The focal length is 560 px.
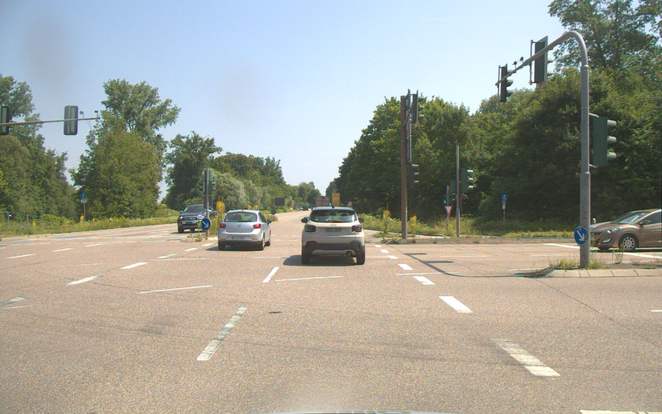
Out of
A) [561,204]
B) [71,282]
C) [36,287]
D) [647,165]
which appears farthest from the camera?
[561,204]

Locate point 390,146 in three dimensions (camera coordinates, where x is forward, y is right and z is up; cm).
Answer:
(5925, 571, 578)

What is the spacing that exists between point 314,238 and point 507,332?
8.20m

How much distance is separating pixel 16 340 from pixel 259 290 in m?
4.50

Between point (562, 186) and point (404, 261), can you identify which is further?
point (562, 186)

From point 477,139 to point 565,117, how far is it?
10605 millimetres

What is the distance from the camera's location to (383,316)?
787 centimetres

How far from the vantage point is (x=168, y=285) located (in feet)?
35.5

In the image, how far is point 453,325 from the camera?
7385 millimetres

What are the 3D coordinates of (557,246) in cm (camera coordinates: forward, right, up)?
(2281, 906, -166)

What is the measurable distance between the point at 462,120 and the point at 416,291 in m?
41.2

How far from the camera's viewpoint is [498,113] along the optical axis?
65.3 meters

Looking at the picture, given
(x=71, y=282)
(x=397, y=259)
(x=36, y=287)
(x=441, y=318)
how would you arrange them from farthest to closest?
(x=397, y=259) → (x=71, y=282) → (x=36, y=287) → (x=441, y=318)

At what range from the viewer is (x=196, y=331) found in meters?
6.93

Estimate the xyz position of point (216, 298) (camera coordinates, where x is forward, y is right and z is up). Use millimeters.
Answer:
(9333, -2010, -1514)

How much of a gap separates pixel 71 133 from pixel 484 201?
3184 centimetres

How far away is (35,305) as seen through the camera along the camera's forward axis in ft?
28.5

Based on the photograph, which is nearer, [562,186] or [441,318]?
[441,318]

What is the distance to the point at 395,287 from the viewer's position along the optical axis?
10652mm

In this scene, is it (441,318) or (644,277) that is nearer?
(441,318)

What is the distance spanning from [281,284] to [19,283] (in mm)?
5318

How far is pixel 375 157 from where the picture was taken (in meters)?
70.1

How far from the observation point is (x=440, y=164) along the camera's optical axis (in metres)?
49.0
